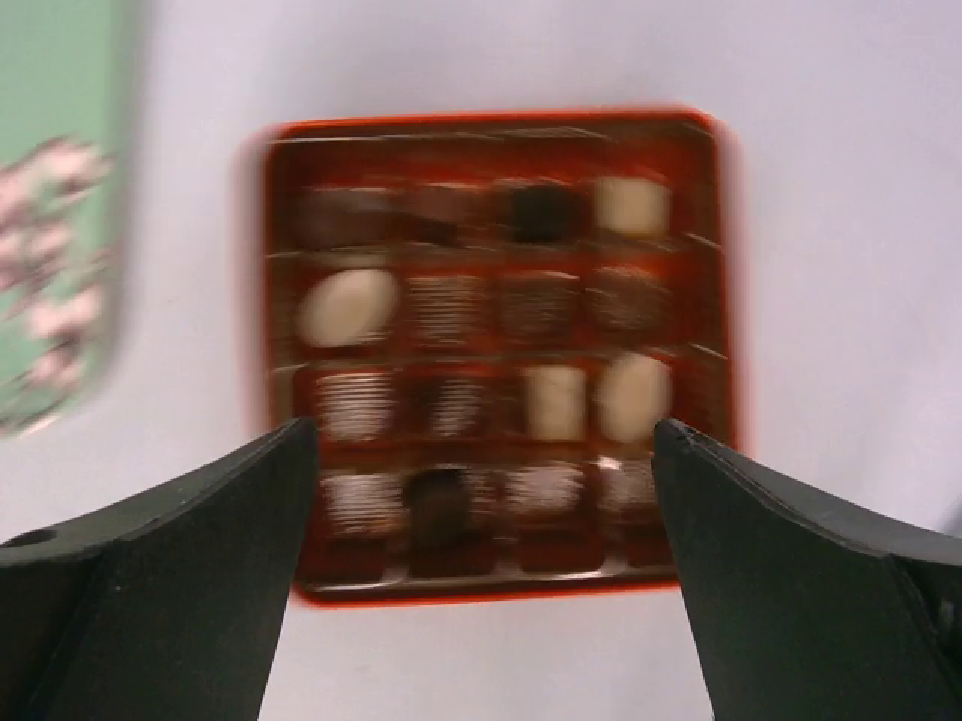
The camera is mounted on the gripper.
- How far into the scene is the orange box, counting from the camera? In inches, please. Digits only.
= 8.7
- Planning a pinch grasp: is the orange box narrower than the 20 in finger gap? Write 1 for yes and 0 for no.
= 1
